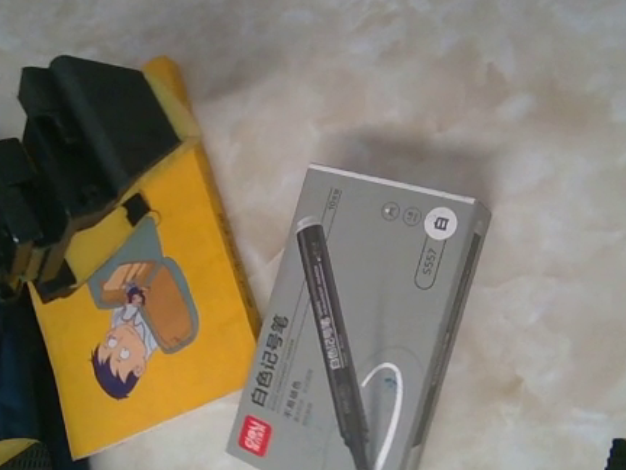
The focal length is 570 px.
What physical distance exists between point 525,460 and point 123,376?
224 mm

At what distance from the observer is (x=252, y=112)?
1.108 feet

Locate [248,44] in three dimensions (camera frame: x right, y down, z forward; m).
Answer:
(-0.039, -0.114, 0.347)

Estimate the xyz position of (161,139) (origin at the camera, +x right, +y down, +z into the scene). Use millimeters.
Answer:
(-62, -39, 236)

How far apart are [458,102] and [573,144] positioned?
59 mm

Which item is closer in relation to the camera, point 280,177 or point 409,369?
point 409,369

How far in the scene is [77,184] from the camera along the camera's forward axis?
0.709ft

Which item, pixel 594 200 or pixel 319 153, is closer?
pixel 594 200

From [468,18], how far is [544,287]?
14.0 cm

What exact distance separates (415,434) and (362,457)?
0.023m

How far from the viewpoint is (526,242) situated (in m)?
0.259

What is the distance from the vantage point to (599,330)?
240mm

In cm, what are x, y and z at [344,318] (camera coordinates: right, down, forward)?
(1.4, 3.6, 24.6)

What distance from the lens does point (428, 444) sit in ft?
0.868

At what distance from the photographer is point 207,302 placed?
0.318 metres

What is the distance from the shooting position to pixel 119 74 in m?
0.237

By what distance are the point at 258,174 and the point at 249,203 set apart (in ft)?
0.057

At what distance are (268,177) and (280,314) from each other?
94mm

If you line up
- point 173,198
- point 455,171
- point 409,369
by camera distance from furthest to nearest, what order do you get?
point 173,198 → point 455,171 → point 409,369

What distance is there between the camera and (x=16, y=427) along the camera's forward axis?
327 millimetres

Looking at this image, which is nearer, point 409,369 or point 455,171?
point 409,369

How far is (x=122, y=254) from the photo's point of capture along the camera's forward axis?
1.136 ft

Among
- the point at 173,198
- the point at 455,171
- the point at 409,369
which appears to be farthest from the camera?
the point at 173,198
